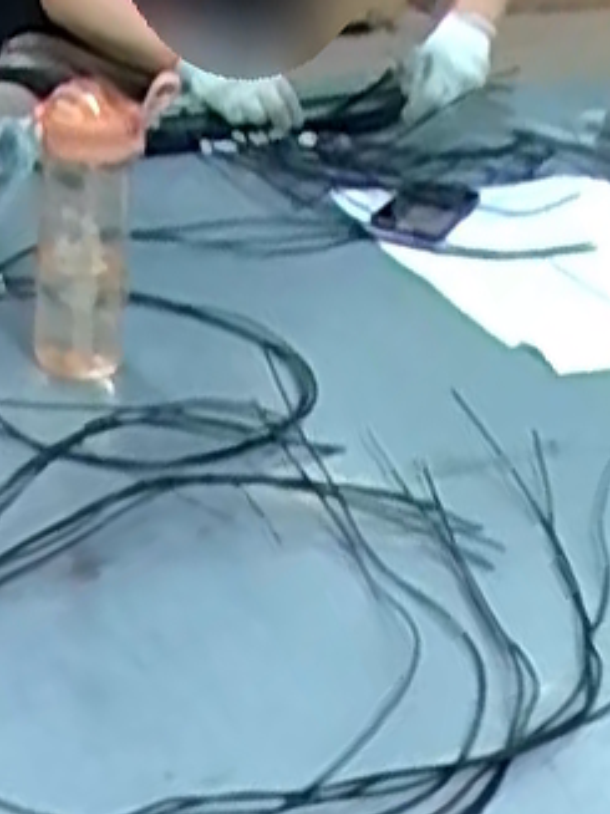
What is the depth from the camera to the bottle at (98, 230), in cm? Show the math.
Edge pixels: (110, 83), (48, 374)
Actual size across the view ≈ 22.8 cm
Size in pixels = √((110 - 48)² + (374 - 83)²) = 298 px
Focal length ≈ 1420 px
Distance from the camera = focal length × actual size / size in pixels = 1420 × 22.8 / 298 = 108.6 cm
